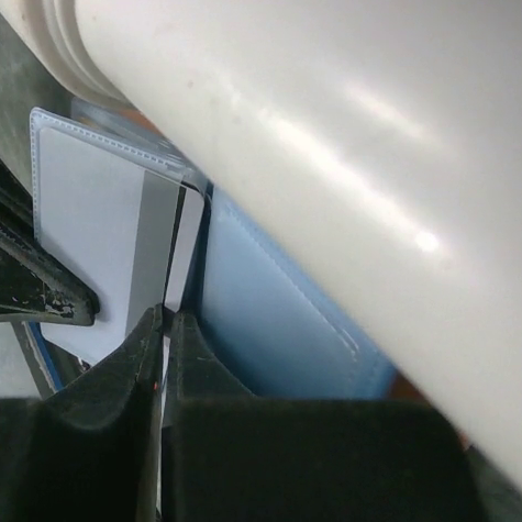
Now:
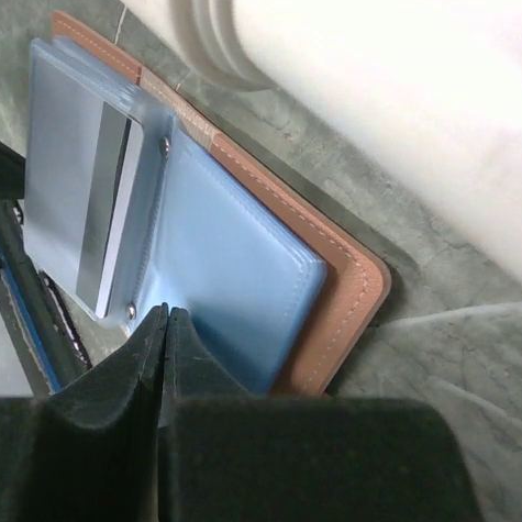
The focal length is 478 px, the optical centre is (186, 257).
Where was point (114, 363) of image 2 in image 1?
on the gripper
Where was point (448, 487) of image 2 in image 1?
on the gripper
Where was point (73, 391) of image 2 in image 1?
on the gripper
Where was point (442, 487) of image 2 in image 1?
on the gripper
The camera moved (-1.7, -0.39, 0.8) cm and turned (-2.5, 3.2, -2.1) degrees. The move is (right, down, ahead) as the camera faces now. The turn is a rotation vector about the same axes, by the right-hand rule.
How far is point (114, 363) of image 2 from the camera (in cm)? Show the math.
Same point in image 1: it moves with the camera, so can't triangulate
Estimated depth ≈ 9.6 cm
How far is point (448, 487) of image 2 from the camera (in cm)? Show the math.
Same point in image 1: it moves with the camera, so can't triangulate
Estimated depth ≈ 3.0 cm
